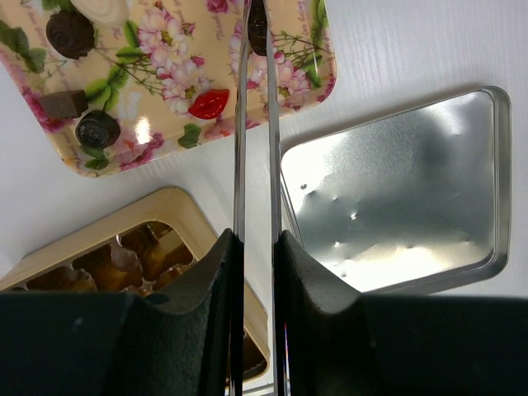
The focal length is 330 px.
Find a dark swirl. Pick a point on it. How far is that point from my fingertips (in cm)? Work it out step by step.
Where the fingertips would meet: at (257, 239), depth ≈ 14.9 cm
Dark swirl: at (70, 32), depth ≈ 20.3 cm
Ahead = object depth - fingertip depth = 20.3 - 14.9 = 5.4 cm
Right of the fingertips ≈ -12.0 cm
Down from the fingertips ≈ -12.4 cm
Straight-line distance = sqrt(ahead^2 + right^2 + down^2) = sqrt(5.4^2 + (-12.0)^2 + (-12.4)^2) = 18.1 cm
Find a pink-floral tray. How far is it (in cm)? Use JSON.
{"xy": [147, 68], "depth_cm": 22.9}
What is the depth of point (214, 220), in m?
0.285
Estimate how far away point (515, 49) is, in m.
0.237
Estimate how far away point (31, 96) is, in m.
0.224
